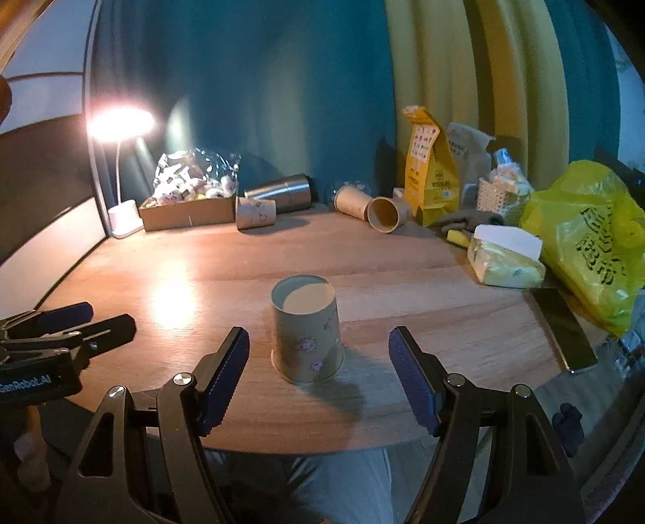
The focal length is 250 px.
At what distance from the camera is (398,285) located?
0.340 meters

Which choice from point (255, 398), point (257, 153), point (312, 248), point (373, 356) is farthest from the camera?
point (257, 153)

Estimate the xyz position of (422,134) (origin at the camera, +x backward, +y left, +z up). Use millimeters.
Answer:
(-479, -237, 298)

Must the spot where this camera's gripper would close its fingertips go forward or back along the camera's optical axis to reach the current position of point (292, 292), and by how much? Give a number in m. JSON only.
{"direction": "forward", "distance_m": 0.076}

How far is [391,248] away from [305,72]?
0.482 m

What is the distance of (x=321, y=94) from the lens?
0.521 m

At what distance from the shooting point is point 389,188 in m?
0.692

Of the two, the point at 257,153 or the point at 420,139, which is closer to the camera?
the point at 420,139

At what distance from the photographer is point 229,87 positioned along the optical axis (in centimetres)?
48.0

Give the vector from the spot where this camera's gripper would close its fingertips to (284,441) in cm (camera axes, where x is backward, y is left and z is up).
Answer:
(-3.4, 2.9, -10.8)

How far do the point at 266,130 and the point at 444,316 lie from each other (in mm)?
588

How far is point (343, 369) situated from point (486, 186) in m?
0.479

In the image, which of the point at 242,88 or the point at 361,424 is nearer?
the point at 361,424

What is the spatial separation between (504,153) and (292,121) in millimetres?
521

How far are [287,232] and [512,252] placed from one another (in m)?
0.417

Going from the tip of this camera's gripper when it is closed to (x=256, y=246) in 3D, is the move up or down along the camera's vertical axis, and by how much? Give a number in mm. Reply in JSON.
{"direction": "up", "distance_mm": 70}

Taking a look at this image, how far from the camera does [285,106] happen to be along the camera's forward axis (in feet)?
1.754

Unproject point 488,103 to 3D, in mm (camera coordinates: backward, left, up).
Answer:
(-492, -503, 479)

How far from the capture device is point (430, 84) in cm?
48.6

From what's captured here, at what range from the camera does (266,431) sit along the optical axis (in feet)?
0.559

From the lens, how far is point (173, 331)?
0.863 ft

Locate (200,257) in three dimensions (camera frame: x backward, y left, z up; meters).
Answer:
(-0.419, 0.218, 0.012)

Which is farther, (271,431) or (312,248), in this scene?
(312,248)

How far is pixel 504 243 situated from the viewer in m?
0.304

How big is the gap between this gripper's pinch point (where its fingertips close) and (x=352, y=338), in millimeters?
146

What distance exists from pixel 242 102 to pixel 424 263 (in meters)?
0.567

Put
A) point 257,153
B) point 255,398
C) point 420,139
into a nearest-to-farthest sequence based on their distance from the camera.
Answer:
point 255,398 → point 420,139 → point 257,153
